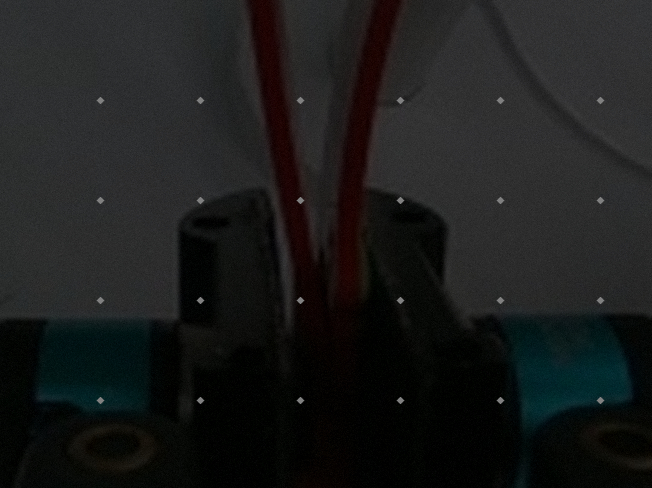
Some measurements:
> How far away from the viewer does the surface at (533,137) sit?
220 millimetres.
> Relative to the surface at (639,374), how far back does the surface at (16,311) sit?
110 millimetres.
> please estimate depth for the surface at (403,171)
210 millimetres.
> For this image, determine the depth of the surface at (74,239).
202 millimetres.
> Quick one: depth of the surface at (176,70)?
216 millimetres.
